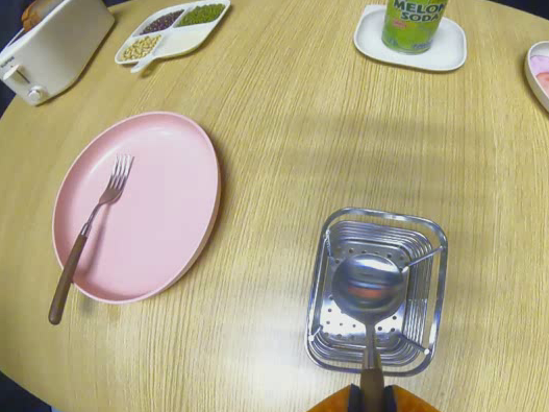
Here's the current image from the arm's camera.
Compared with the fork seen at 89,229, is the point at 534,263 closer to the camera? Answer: yep
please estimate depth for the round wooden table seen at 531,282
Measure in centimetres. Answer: About 23.7 cm from the camera.
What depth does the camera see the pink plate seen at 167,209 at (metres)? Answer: It's about 0.317 m away.
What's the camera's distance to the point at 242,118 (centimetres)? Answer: Maybe 34.6 cm.
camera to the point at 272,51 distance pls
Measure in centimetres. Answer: It's 37.8 cm away.
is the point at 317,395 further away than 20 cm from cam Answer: yep
